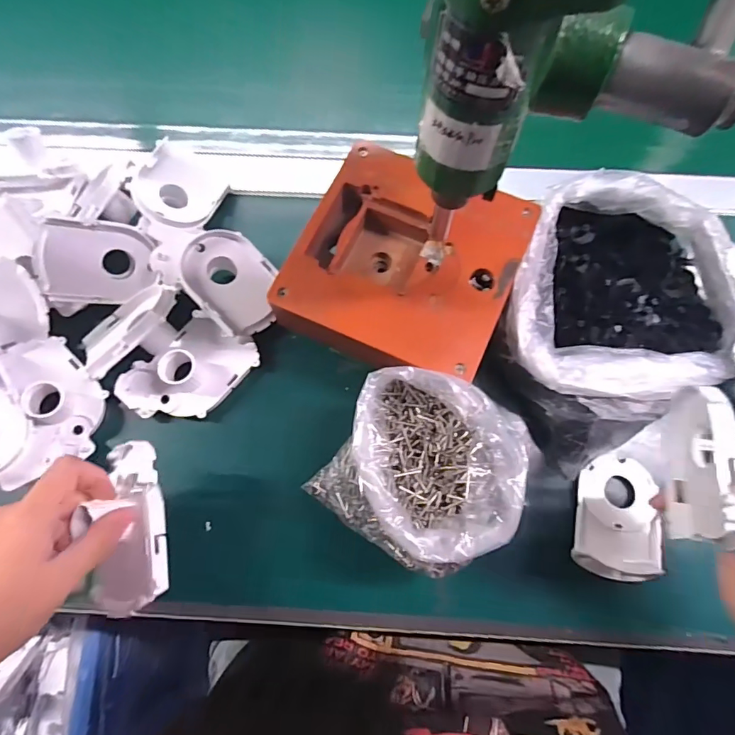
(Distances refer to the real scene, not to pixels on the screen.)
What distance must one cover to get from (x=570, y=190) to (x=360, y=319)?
0.19 metres

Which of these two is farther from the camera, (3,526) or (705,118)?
(3,526)

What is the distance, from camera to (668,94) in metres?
0.18

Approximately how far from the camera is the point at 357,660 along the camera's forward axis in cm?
32.2

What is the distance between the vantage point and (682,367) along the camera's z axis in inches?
13.19

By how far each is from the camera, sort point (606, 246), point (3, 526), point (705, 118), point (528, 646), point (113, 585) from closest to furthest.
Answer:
1. point (705, 118)
2. point (3, 526)
3. point (113, 585)
4. point (528, 646)
5. point (606, 246)

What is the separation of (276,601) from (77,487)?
0.516ft

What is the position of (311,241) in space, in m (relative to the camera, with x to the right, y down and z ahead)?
(-0.040, -0.090, 0.334)

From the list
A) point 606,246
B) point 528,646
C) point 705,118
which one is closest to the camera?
point 705,118

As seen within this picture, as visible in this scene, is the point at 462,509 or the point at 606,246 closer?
the point at 462,509

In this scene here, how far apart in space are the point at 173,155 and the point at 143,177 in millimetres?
35

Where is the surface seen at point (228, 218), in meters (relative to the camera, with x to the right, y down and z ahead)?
(-0.127, -0.136, 0.426)

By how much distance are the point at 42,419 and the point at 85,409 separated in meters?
0.03

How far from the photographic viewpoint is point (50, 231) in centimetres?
34.4

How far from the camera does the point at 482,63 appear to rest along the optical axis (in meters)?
0.16

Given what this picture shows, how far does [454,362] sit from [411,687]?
21.1 centimetres

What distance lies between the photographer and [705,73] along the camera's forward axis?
0.17 metres

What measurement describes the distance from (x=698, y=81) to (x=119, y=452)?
0.36m

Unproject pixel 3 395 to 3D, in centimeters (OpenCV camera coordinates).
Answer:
(-25.7, 2.0, 32.9)

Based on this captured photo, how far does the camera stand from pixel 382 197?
347mm

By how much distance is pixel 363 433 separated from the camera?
0.963 ft

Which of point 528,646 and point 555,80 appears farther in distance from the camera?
point 528,646

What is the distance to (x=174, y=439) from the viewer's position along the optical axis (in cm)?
35.4
